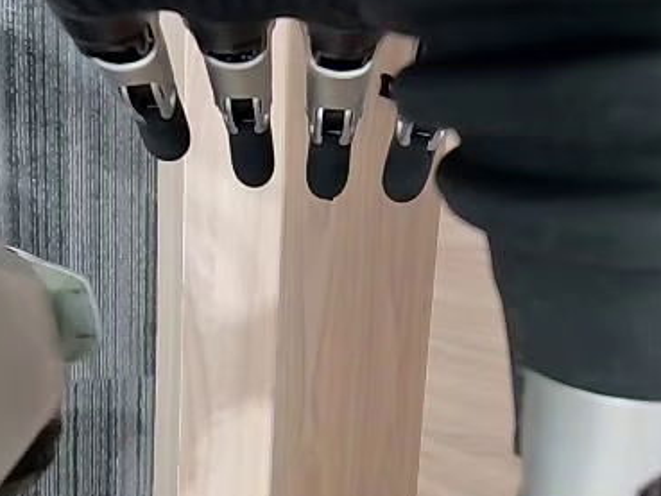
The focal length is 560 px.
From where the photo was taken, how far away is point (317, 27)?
0.124 meters

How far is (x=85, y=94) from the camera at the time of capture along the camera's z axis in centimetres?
50.1

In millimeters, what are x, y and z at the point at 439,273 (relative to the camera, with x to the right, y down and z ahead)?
(130, 32, 684)

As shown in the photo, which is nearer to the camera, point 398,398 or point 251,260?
point 251,260

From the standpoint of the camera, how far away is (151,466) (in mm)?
533

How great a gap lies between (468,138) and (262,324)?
1.612ft

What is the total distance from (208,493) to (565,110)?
534mm

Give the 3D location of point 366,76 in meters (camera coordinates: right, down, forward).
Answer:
(0.009, -0.043, 0.150)

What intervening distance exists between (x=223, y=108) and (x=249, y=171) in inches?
0.99

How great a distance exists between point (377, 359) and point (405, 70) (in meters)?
0.587

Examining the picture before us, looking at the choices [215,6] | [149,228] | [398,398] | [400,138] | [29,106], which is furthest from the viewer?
[398,398]

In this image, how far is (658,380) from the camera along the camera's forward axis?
0.064 metres

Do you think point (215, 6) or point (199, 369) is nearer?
point (215, 6)

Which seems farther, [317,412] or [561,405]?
[317,412]

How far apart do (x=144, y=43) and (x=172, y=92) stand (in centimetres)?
2.6

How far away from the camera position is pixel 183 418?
1.608ft

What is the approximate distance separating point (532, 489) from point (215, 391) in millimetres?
466

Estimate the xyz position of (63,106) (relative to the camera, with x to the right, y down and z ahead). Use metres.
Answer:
(-0.231, -0.121, 0.488)

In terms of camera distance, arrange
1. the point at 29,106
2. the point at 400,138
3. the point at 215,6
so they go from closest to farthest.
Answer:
1. the point at 215,6
2. the point at 400,138
3. the point at 29,106

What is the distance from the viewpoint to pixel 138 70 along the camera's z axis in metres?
0.142

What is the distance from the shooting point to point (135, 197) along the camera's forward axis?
1.724ft

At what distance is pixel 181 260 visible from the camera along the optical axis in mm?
497

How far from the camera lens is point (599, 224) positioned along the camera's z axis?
5.8cm
